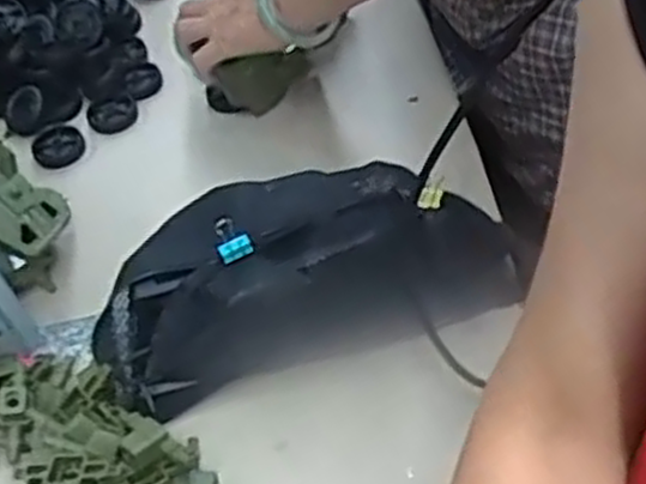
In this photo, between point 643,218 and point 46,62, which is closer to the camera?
point 643,218

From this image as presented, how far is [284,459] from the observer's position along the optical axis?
0.620 metres

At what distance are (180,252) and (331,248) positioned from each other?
0.343 ft

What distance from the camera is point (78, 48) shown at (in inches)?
34.47

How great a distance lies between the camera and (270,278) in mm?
607

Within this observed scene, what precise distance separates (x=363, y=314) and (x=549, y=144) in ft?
0.999

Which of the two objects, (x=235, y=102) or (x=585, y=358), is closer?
(x=585, y=358)

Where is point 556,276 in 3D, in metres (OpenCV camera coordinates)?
(0.085, 0.012, 0.329)

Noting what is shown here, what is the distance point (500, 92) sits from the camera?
81.5 centimetres

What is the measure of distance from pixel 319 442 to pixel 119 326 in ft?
0.501

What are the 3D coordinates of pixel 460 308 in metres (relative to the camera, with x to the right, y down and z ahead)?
(0.097, 0.047, 0.644)

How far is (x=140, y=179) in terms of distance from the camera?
0.837 meters

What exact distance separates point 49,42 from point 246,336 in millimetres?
411

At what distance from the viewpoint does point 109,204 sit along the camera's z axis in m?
0.830

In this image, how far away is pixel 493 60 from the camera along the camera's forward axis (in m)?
0.803

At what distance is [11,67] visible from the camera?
2.911ft

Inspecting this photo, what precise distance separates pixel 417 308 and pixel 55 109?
0.404 m

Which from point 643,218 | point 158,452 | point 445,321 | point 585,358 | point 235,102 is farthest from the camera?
point 235,102

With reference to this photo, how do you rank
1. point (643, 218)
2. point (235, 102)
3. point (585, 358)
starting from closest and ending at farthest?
1. point (643, 218)
2. point (585, 358)
3. point (235, 102)

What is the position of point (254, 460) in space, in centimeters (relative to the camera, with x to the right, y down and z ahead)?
(-4.5, 14.5, 61.9)

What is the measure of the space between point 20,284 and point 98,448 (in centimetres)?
18.8

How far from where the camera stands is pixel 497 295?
0.648m

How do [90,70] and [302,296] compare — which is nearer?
[302,296]
